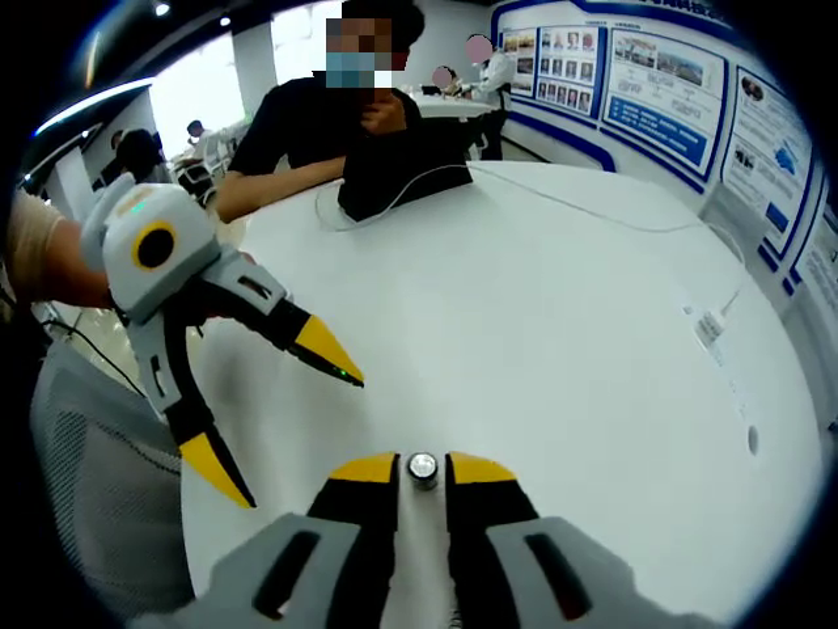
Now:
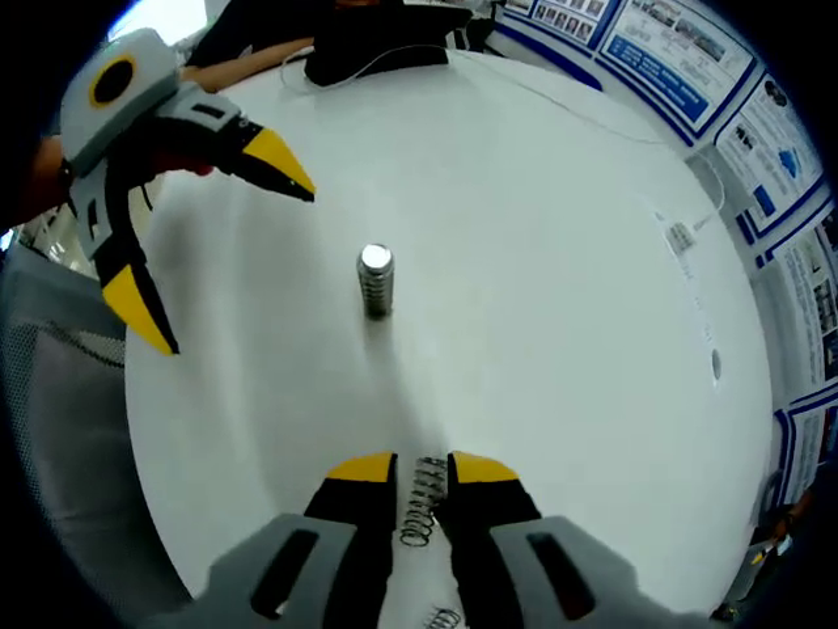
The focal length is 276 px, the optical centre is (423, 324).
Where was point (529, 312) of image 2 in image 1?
[560, 453]
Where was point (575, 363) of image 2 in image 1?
[603, 490]
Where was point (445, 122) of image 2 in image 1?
[476, 254]
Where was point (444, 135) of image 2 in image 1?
[476, 271]
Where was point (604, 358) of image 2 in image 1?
[632, 477]
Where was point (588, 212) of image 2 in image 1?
[617, 330]
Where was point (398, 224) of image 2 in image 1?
[439, 381]
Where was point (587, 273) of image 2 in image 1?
[616, 399]
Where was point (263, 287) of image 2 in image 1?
[318, 438]
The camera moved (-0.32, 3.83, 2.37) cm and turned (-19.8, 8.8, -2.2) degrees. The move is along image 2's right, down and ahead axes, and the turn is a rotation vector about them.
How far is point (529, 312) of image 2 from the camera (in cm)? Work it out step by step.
In image 1: (560, 453)
Lens distortion: too large to triangulate
Depth by eye ~ 16.8 cm
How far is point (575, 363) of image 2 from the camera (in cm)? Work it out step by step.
In image 1: (603, 490)
Lens distortion: too large to triangulate
Depth by eye ~ 16.2 cm
